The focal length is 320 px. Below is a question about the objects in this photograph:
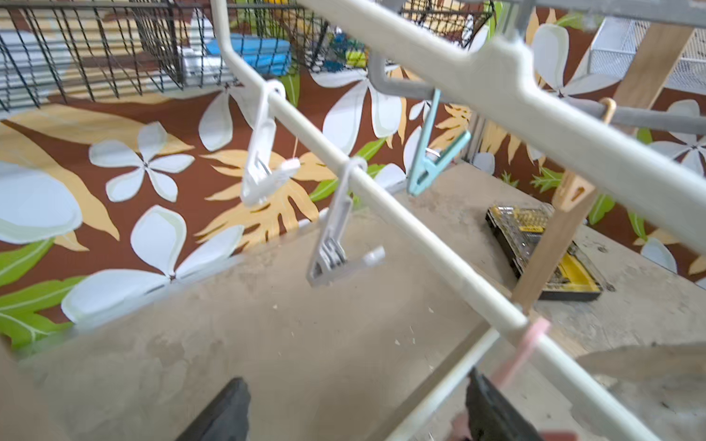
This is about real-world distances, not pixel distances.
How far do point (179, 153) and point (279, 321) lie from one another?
22.9 centimetres

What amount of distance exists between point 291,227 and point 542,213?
1.527ft

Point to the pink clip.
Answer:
(521, 349)

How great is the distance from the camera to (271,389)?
1.129 ft

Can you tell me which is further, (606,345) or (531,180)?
(531,180)

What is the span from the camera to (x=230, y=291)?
0.437 m

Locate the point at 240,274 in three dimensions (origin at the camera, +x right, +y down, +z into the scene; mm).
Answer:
(-160, 73, 459)

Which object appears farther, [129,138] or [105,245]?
[105,245]

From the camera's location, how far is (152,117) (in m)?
0.349

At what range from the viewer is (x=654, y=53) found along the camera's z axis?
9.37 inches

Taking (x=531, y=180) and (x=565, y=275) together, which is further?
(x=531, y=180)

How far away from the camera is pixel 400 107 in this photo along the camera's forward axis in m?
0.597

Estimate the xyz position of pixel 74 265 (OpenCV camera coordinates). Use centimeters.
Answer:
(-32.2, 4.9, 37.5)

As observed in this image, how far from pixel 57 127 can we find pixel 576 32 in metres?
0.807

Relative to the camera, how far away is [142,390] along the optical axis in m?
0.335

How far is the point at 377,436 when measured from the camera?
31.8 cm

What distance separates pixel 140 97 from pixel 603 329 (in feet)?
2.089

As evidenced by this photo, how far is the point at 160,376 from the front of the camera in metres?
0.346
